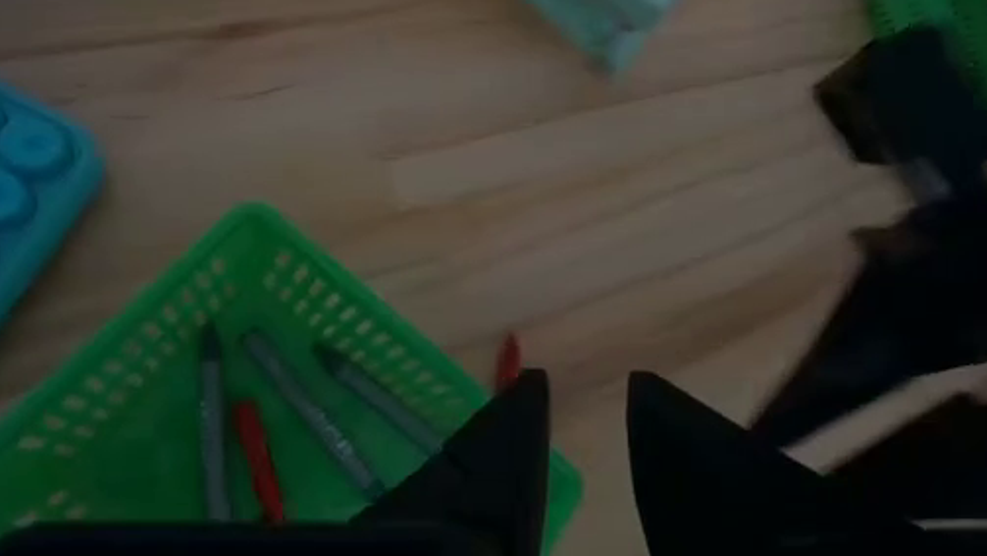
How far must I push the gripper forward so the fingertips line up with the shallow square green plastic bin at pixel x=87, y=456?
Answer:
81 mm
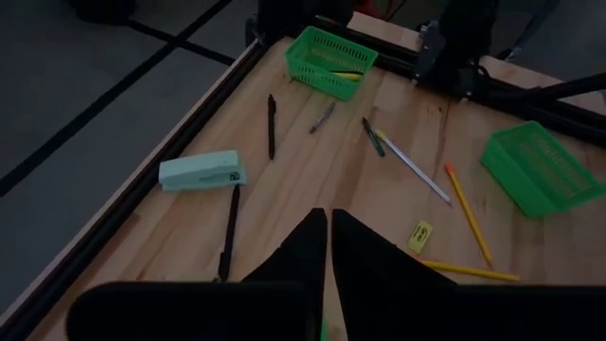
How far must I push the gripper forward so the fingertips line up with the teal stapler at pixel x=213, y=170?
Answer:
301 mm
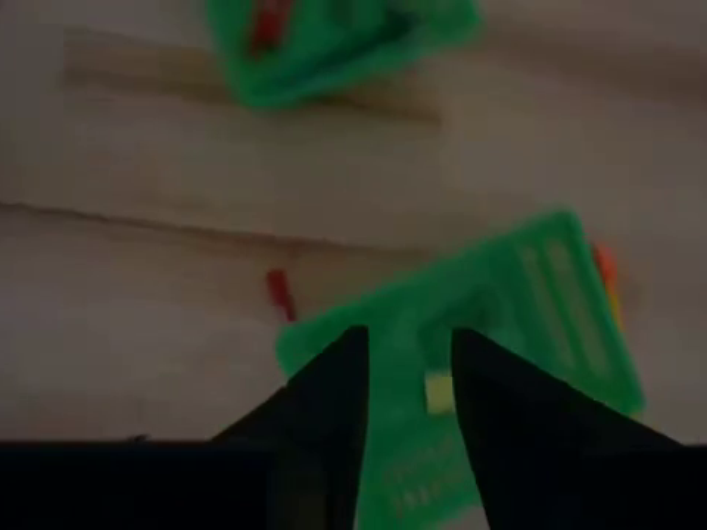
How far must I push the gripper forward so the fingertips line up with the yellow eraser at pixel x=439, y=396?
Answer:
134 mm
